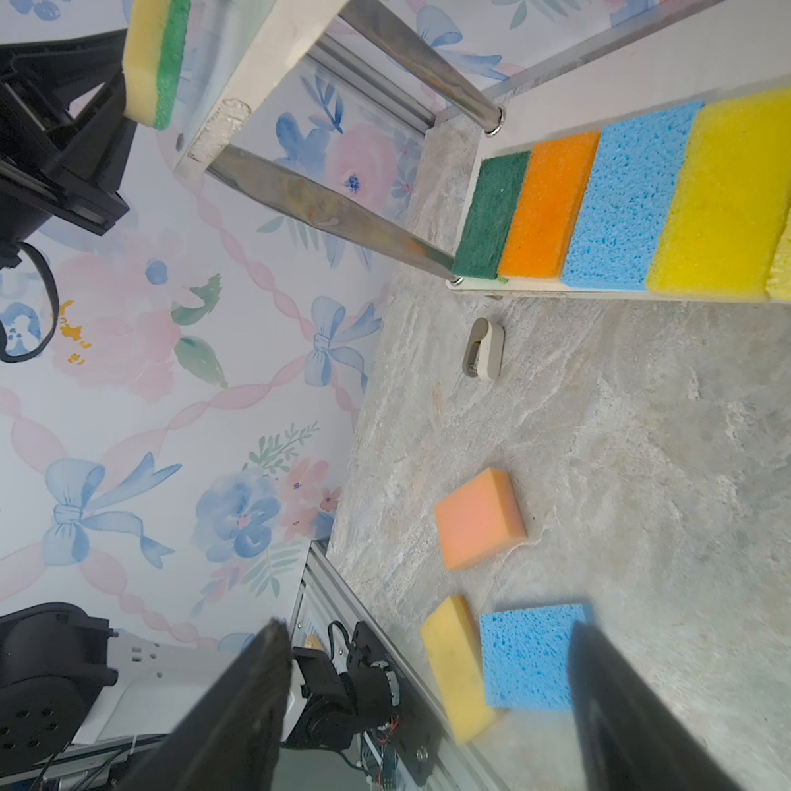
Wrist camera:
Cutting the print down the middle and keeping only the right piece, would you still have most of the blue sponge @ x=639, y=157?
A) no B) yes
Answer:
B
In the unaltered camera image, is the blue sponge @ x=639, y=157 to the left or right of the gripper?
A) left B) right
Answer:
B
